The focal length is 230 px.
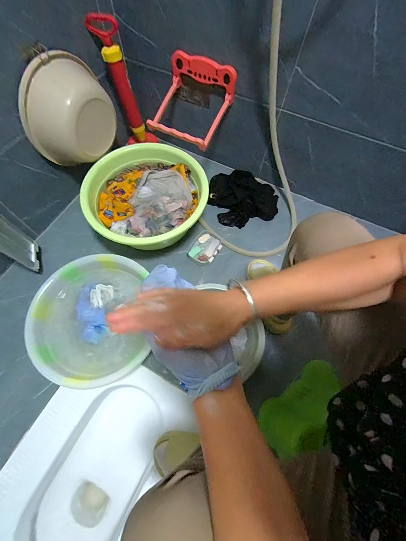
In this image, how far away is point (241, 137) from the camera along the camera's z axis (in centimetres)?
88.4

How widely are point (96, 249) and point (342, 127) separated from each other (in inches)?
35.38

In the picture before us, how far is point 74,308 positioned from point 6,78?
61.2 cm

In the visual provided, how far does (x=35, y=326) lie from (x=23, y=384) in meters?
0.205

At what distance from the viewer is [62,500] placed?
643mm

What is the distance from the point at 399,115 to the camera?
612 mm

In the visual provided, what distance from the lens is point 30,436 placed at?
62.3 cm

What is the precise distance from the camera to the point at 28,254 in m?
0.703

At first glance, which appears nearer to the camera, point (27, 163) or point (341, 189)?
point (27, 163)

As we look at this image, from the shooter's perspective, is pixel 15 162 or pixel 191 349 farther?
pixel 15 162

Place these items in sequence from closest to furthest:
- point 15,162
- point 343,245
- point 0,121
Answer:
point 343,245
point 0,121
point 15,162

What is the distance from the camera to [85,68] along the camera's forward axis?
0.670 m

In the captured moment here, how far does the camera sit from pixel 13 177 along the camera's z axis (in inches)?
26.46

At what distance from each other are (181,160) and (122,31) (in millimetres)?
450

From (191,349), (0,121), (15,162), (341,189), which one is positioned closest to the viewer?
(191,349)

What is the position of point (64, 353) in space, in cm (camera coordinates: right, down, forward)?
(-37.2, 22.3, 59.8)

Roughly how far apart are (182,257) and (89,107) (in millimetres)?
542

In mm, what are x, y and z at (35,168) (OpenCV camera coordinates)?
(-543, -329, 717)

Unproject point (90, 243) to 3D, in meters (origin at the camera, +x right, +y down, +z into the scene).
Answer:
(-0.416, -0.098, 0.822)

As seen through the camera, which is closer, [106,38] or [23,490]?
[23,490]

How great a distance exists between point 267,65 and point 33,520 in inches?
54.34

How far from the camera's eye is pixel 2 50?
52.9cm

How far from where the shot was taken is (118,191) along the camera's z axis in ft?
2.548
